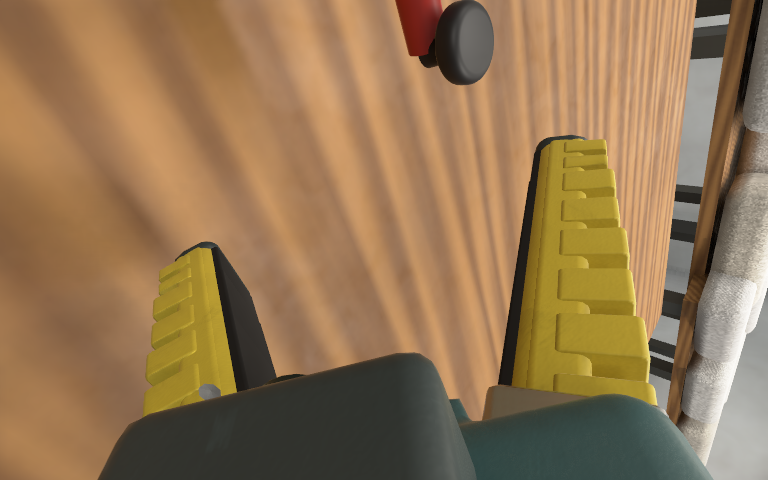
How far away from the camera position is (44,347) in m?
0.14

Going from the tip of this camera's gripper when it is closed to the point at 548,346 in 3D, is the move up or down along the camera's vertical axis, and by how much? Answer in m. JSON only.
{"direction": "down", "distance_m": 0.022}

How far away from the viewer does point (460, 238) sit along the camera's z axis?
32.0 centimetres

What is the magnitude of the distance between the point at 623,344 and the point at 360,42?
0.643ft

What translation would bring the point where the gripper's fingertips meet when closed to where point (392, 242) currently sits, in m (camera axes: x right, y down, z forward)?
(0.007, 0.006, 0.121)

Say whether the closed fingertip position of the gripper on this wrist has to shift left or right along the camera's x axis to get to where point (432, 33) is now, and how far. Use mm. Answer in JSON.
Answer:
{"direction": "right", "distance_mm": 20}

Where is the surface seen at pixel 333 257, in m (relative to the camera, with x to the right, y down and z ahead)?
(-0.028, 0.010, 0.231)

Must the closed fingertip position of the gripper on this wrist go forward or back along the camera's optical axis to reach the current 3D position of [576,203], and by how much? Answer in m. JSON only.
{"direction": "back", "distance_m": 0.047}

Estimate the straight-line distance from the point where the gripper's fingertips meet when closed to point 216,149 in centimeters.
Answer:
8.1

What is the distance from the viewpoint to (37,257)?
0.451ft

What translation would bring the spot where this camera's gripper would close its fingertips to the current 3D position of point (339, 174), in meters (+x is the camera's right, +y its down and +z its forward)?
(-0.022, -0.031, 0.079)

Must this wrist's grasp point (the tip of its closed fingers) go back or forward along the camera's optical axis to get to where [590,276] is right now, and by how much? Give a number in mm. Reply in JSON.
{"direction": "back", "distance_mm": 65}

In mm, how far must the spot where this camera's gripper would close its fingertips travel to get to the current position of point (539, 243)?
64

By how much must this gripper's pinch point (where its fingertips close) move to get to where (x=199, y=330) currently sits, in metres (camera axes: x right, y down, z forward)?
(-0.043, 0.027, -0.041)

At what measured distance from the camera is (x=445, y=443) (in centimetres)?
3.0

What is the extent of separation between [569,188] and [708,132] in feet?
15.68

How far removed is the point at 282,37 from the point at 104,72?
0.07m

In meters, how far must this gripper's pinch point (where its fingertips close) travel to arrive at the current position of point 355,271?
0.11

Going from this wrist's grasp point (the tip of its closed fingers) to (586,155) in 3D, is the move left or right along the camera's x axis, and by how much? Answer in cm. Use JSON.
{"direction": "right", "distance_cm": 5.6}

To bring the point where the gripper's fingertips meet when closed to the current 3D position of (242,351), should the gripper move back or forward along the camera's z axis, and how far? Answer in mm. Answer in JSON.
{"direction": "back", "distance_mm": 47}
